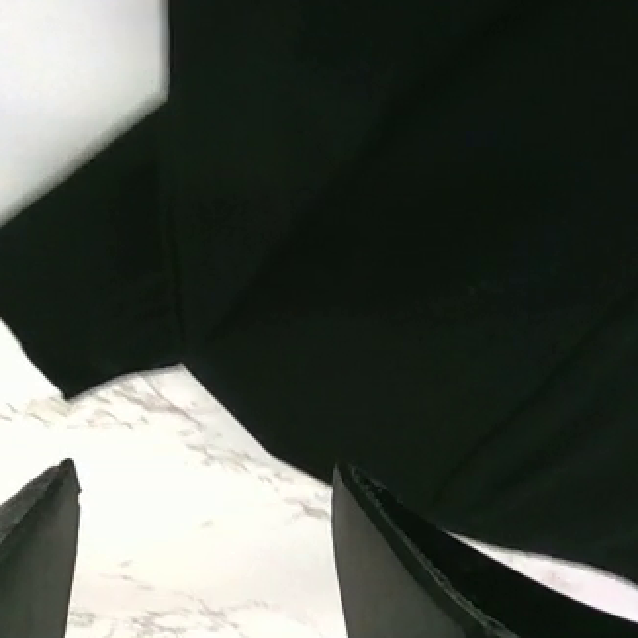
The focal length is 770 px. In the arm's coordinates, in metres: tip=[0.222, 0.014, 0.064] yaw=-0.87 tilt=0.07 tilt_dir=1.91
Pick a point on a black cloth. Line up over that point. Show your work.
Black cloth: at (474, 206)
Where the gripper would land: (215, 310)
Gap right in the picture ≈ 0.054 m
Gap up in the picture ≈ 0.030 m
Picture right, in the arm's axes = (cos(yaw), sin(yaw)) = (cos(-0.87), sin(-0.87)) = (0.645, -0.764)
Picture up, in the arm's axes = (-sin(yaw), cos(yaw)) = (0.764, 0.645)
Move = gap right × picture right + gap up × picture up = 0.054 × (0.645, -0.764) + 0.030 × (0.764, 0.645) = (0.058, -0.022) m
Goal = tip + move = (0.222, 0.014) + (0.058, -0.022) = (0.280, -0.008) m
Length of the move = √(0.058² + (-0.022)²) = 0.062 m
Already lined up (within 0.02 m)? 0.062 ≥ 0.02, so no
